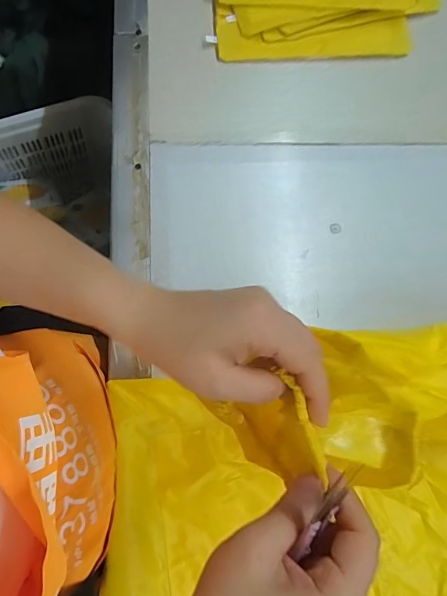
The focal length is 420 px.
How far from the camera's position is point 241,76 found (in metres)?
0.59

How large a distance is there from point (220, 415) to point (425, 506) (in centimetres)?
34.0

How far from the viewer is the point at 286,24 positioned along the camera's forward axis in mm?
603

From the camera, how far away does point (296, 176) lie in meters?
0.58

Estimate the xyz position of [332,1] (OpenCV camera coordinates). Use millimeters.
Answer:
(143, -421, 623)

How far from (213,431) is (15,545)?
0.27 meters

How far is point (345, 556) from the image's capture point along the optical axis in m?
0.22

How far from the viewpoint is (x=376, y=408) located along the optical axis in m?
0.27

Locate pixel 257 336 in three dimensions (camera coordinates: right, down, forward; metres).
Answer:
(0.015, 0.020, 0.229)

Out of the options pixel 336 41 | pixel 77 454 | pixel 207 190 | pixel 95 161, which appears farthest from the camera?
pixel 95 161

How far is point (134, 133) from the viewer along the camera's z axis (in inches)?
21.28

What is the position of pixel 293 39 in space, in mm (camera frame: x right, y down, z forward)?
(88, -364, 608)

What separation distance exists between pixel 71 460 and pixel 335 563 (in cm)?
22.1

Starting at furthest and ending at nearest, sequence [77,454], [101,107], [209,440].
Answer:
[101,107] > [209,440] > [77,454]

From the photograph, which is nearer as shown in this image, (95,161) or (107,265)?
(107,265)

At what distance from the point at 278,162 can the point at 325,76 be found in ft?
0.48

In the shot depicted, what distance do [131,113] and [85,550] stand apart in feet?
1.68

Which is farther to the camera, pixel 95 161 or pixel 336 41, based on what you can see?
pixel 95 161

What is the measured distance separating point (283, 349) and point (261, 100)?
1.527 feet

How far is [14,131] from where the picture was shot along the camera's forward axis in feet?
3.07

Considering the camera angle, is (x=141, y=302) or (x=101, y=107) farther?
(x=101, y=107)

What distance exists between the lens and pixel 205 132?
56.2cm

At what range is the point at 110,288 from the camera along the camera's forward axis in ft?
0.89
